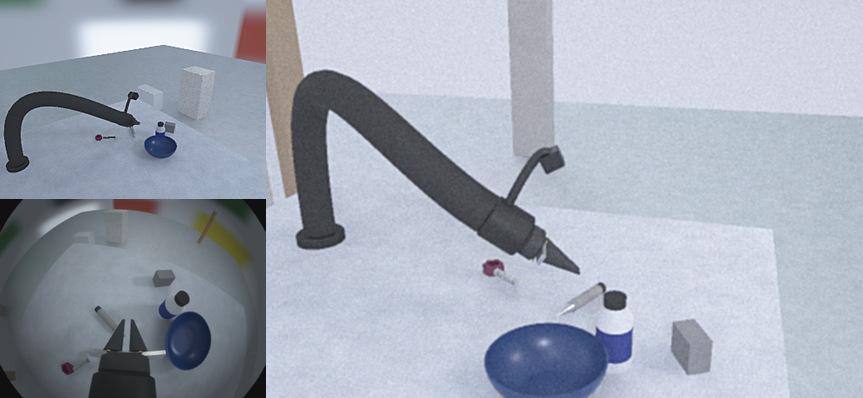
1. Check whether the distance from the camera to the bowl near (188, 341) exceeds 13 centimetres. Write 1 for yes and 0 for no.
1
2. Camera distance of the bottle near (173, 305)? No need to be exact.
17 centimetres.
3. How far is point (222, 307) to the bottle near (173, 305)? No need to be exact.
34 centimetres.
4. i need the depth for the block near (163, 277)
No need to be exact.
24 centimetres.
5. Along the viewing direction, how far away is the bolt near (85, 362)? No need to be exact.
16 centimetres.
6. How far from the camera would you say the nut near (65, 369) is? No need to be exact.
15 centimetres.
